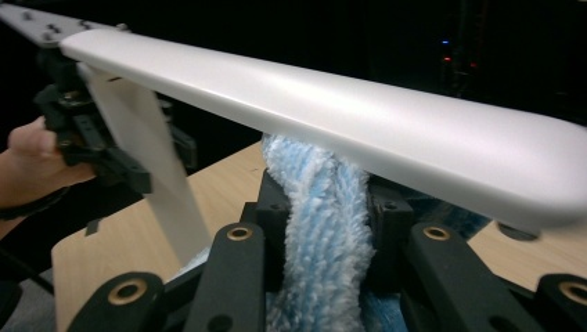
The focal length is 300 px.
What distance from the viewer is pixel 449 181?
0.218 feet

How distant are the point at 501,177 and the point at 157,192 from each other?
25.4cm

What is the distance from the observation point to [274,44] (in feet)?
4.952

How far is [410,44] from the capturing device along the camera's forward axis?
1608mm

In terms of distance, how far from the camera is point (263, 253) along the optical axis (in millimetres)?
64

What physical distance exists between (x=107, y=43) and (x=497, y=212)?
0.214 meters

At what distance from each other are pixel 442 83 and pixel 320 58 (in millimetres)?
731

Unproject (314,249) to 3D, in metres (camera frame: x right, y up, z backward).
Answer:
(0.005, -0.020, -0.073)

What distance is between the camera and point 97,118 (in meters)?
0.252

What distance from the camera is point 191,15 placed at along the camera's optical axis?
118.5cm

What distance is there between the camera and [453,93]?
194.0 cm

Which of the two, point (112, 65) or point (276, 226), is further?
point (112, 65)

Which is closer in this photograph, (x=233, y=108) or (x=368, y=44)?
(x=233, y=108)

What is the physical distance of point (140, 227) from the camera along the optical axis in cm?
53.7

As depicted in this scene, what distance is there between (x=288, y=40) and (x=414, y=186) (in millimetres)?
1632

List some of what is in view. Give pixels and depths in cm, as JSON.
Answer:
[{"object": "fluffy blue cloth", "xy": [321, 228], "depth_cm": 7.4}]

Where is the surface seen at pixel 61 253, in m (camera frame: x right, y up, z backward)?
(-0.397, -0.152, -0.513)

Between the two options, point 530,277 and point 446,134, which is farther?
point 530,277
